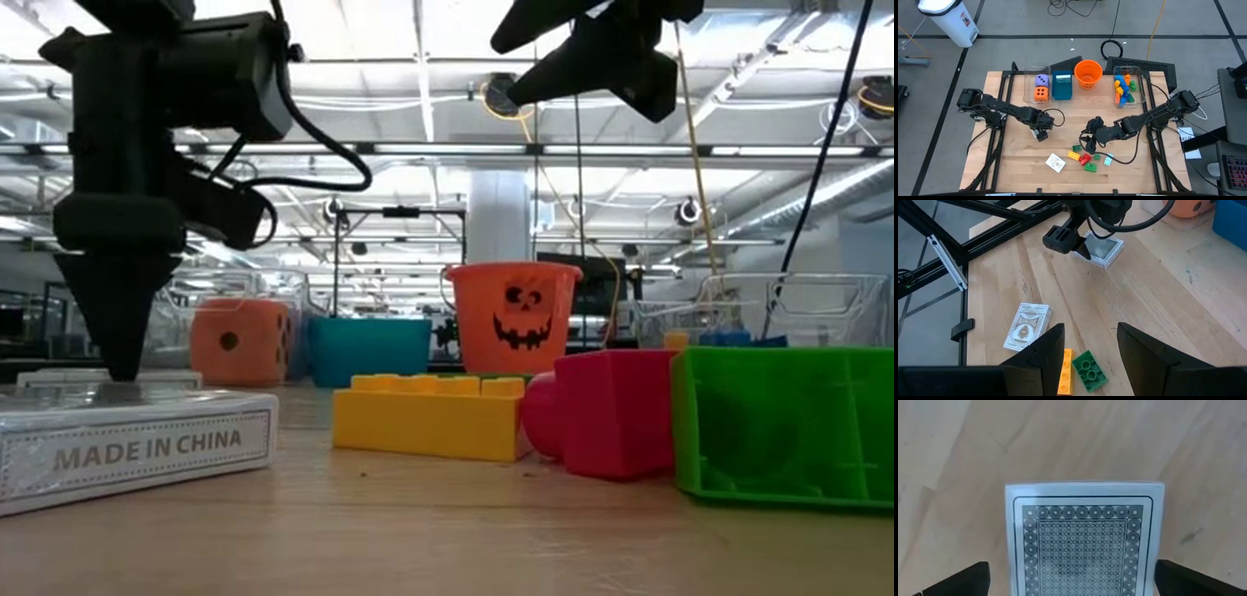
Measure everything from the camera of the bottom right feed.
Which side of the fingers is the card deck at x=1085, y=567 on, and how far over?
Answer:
0.7 centimetres to the right
